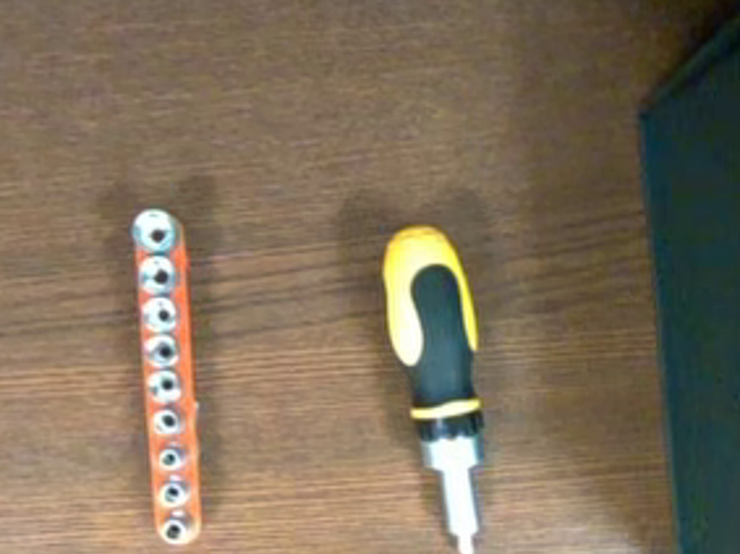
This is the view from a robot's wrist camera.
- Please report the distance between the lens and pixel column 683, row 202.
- 12.2 inches
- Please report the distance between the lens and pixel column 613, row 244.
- 13.1 inches
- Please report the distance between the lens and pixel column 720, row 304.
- 11.4 inches
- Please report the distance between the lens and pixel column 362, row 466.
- 12.4 inches
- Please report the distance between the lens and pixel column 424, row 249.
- 11.7 inches
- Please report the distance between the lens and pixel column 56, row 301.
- 12.4 inches
